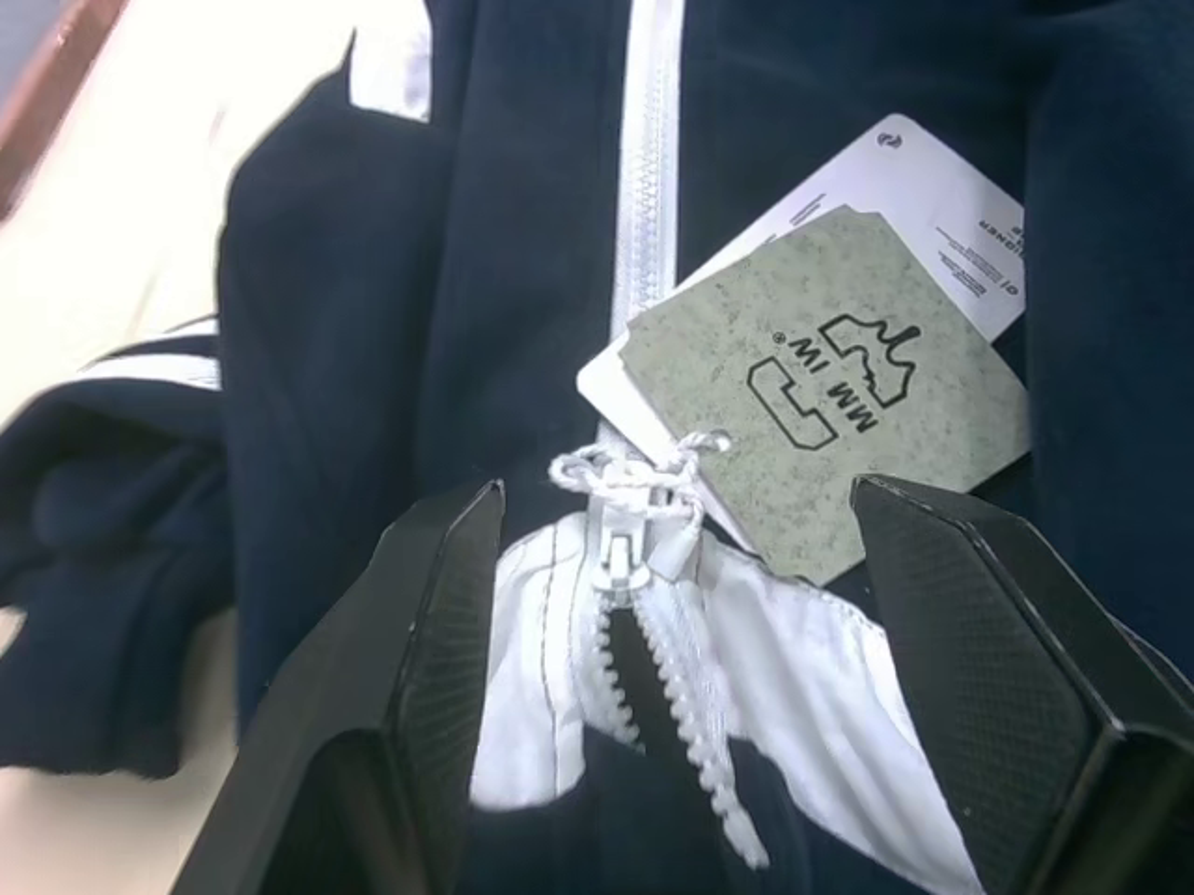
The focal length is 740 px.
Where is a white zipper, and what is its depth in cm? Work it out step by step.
Location: (646, 170)
Endpoints: (620, 168), (678, 171)
Apparent span = √((678 − 620)² + (171 − 168)²) = 58 px
True span ≈ 1.3 cm
Depth = focal length × true span / apparent span = 740 × 1.3 / 58 = 16.6 cm
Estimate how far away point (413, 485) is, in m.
0.148
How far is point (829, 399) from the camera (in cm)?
14.2
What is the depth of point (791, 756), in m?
0.120
